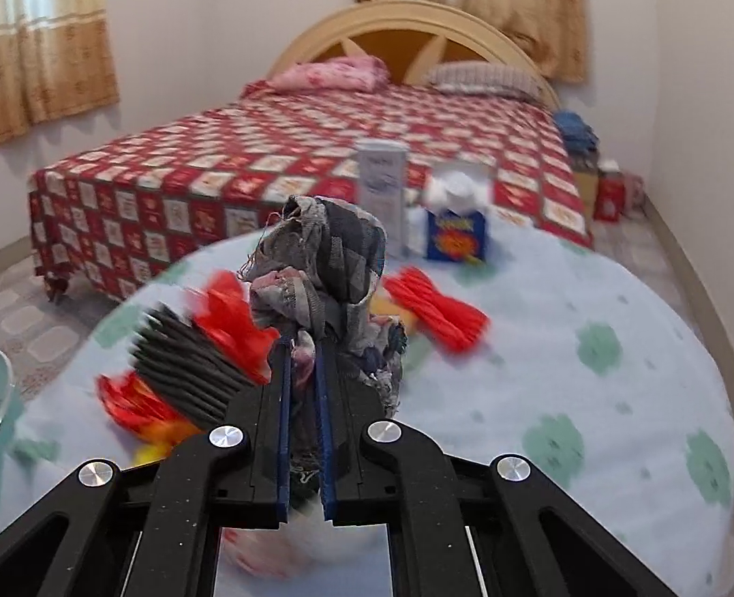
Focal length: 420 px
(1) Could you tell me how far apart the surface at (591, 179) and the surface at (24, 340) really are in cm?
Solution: 270.3
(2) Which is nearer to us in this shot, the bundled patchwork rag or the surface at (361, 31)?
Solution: bundled patchwork rag
